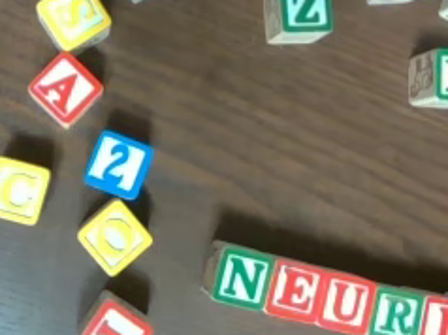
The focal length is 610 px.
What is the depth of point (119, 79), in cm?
35.5
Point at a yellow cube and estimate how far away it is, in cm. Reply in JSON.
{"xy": [113, 236], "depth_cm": 32.0}
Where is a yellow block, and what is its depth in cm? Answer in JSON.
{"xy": [17, 181], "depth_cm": 31.4}
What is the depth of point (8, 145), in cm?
34.4
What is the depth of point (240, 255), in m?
0.330
